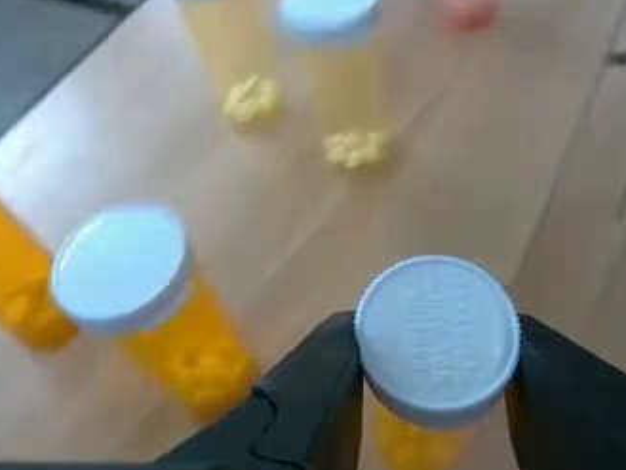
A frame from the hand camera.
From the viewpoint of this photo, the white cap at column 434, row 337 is 9.3cm away.
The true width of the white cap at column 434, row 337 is 2.6cm.
